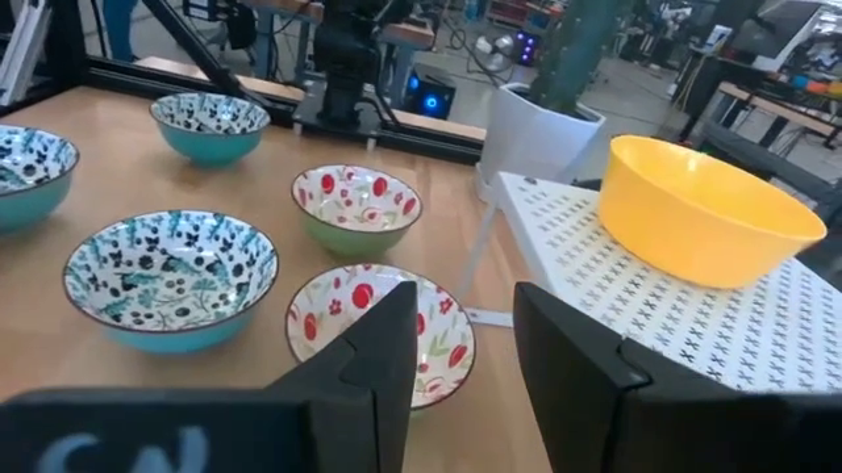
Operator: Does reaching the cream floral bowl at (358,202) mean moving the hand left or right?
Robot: Left for the cream floral bowl at (358,202).
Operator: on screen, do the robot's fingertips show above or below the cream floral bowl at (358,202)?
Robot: The robot's fingertips appear below the cream floral bowl at (358,202) in the image.
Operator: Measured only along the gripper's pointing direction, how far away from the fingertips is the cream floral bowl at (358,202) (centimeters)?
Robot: Something like 38.8 cm.
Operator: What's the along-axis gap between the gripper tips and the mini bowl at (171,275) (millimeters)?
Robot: 205 mm.
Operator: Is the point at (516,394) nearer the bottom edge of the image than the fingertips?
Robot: Yes.
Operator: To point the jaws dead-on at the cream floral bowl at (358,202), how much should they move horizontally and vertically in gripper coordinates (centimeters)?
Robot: It's 8.3 cm left and 7.9 cm down in the gripper's frame.
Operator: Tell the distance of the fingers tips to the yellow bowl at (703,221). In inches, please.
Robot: roughly 7.2 in
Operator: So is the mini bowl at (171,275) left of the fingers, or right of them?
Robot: Left.
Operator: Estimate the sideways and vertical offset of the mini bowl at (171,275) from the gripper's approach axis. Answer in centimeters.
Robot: The sideways and vertical offset from the gripper's axis to the mini bowl at (171,275) is 20.4 cm left and 8.6 cm down.
